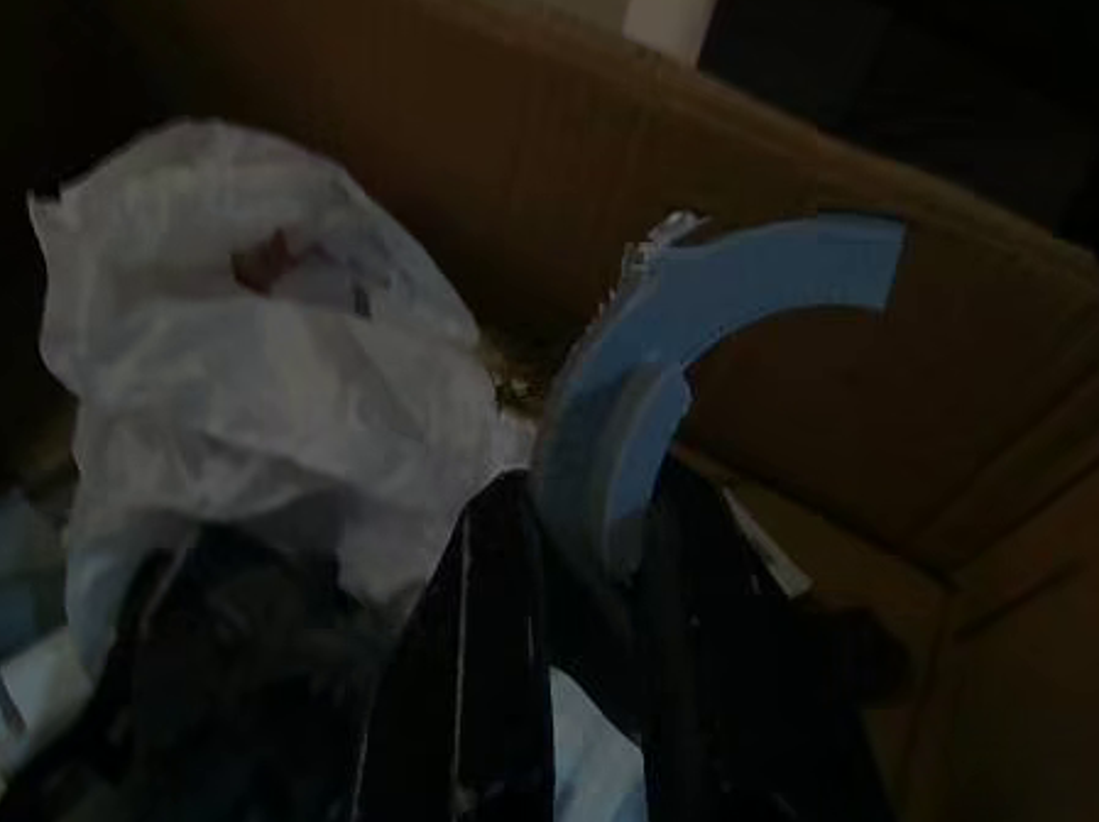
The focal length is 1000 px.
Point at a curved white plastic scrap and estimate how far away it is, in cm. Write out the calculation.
Position in the image: (620, 392)
Endpoints: (541, 513), (825, 215)
Size in pixels = √((825 - 541)² + (513 - 215)²) = 412 px
True size ≈ 3.5 cm
Distance from the camera = focal length × true size / size in pixels = 1000 × 3.5 / 412 = 8.5 cm
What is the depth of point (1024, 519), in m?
0.349
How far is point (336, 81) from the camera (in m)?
0.356
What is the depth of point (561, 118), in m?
0.322
